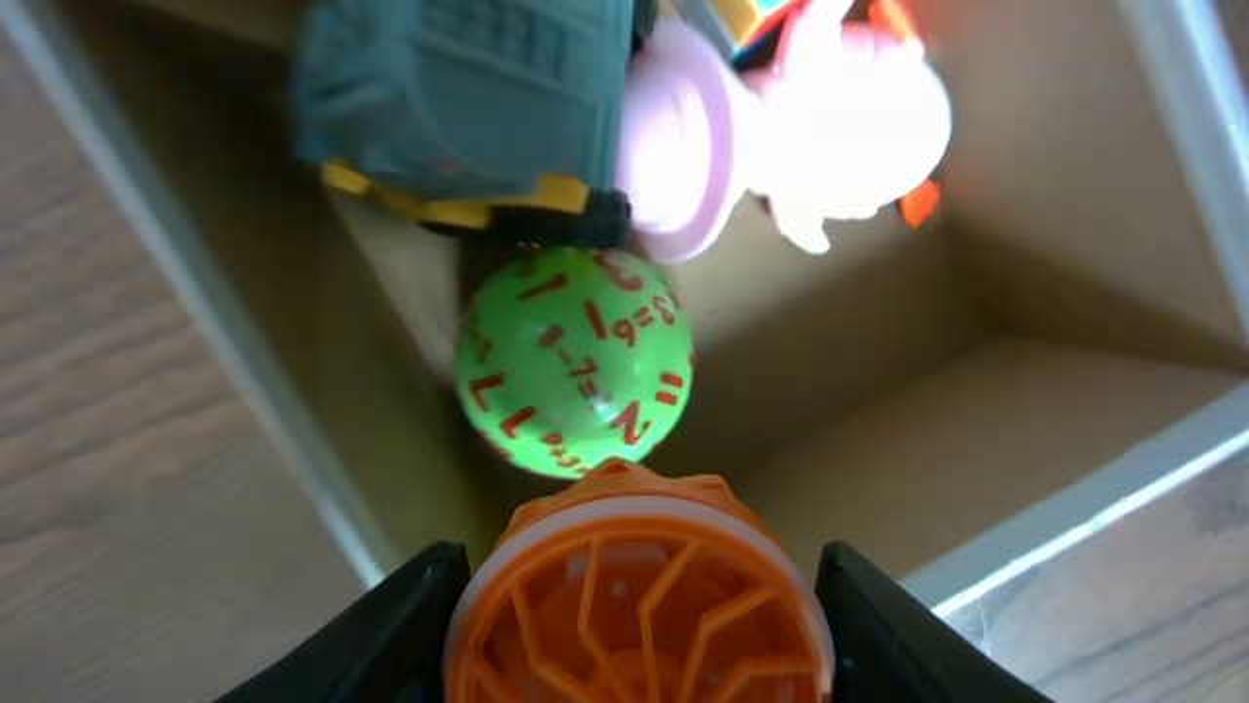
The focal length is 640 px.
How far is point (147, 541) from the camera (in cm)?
21.6
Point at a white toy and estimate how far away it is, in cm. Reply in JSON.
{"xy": [840, 118], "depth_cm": 16.4}
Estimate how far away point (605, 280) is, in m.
0.15
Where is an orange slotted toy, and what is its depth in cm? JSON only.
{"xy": [621, 547], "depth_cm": 8.0}
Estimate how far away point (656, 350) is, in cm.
15.2
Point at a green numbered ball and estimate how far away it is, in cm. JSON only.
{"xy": [574, 362], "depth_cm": 14.4}
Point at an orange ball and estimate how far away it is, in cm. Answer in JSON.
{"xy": [625, 625], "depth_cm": 8.0}
